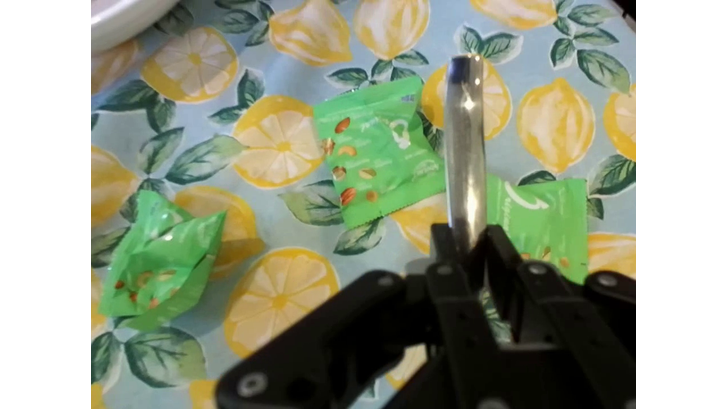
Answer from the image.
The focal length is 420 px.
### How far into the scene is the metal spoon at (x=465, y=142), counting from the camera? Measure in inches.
6.3 in

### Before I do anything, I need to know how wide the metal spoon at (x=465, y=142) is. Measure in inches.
0.6 in

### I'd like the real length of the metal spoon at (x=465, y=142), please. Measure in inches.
3.0 in

